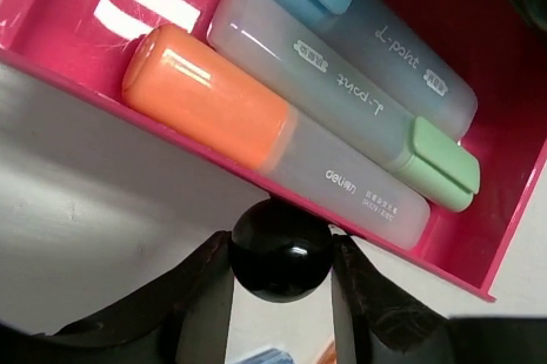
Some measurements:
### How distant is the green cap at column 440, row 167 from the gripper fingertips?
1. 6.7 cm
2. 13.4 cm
1. 6.7 cm

